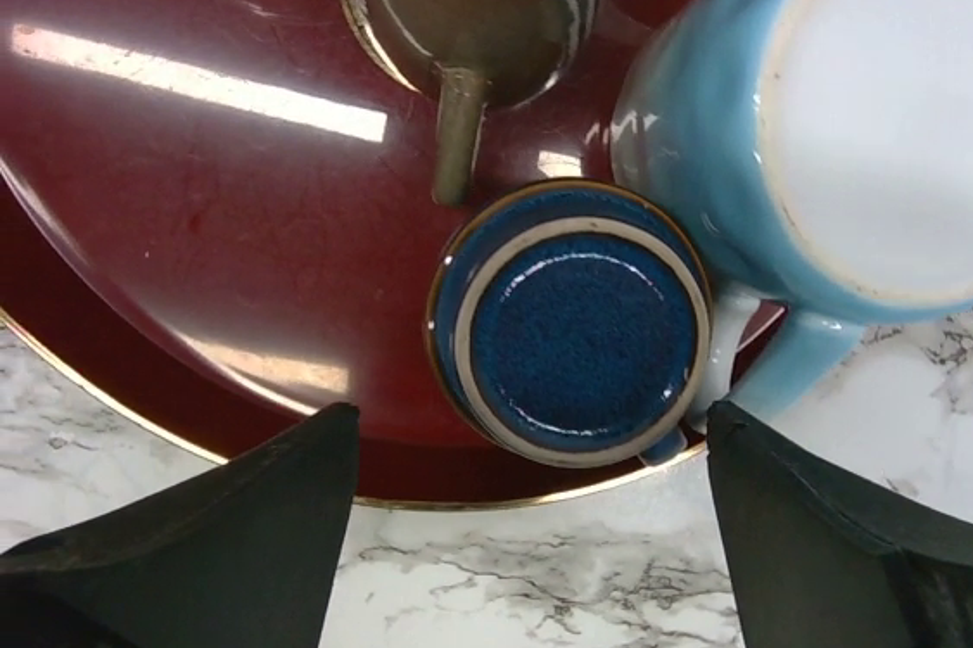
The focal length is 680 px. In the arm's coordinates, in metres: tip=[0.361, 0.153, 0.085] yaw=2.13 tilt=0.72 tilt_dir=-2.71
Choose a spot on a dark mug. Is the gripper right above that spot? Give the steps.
Dark mug: pixel (470, 6)
Where the gripper would land: (529, 419)
Offset right in the image ≈ -0.010 m
Offset up in the image ≈ 0.082 m
Image right, in the arm's axes = (cos(yaw), sin(yaw)) = (cos(2.13), sin(2.13)) = (-0.531, 0.848)
Image up, in the arm's axes = (-sin(yaw), cos(yaw)) = (-0.848, -0.531)
Move = offset right · image right + offset up · image up = -0.010 · (-0.531, 0.848) + 0.082 · (-0.848, -0.531) = (-0.064, -0.052) m
New position = tip + move = (0.361, 0.153) + (-0.064, -0.052) = (0.297, 0.101) m
Length of the move = √((-0.064)² + (-0.052)²) = 0.082 m
Lined up (within 0.02 m)? 0.082 ≥ 0.02, so no
